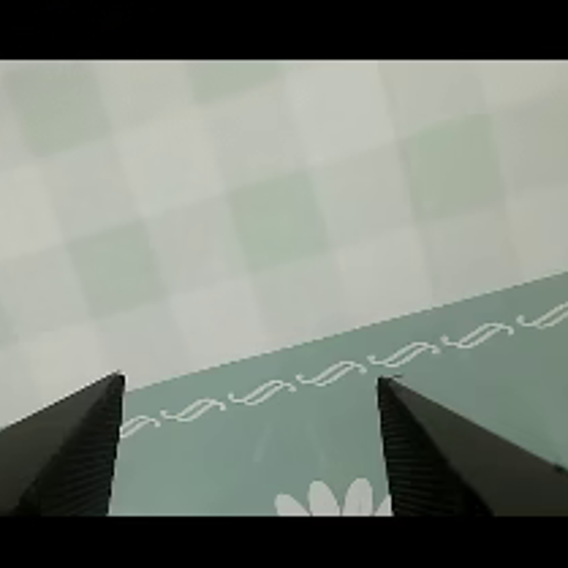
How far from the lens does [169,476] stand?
33.0 centimetres

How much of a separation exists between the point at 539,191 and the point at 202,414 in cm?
18.7

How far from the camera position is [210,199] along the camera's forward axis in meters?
0.295

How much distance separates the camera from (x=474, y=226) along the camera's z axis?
0.296 m

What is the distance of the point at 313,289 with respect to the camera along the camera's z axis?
1.000ft

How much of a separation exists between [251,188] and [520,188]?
118mm

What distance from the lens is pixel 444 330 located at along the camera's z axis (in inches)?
12.16

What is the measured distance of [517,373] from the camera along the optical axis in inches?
12.32

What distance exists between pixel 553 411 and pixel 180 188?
0.674 ft

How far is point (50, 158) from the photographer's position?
293mm

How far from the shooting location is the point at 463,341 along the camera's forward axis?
0.310 meters

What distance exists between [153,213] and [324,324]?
0.095 meters

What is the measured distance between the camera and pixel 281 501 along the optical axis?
0.331 m

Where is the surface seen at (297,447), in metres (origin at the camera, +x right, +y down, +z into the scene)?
(0.007, 0.081, 0.324)

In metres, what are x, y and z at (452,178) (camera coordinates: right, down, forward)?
(0.074, -0.047, 0.290)

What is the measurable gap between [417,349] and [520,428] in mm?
65

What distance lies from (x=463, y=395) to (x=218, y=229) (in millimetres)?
141

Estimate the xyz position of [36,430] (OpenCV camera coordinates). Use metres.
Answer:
(-0.036, 0.021, 0.093)
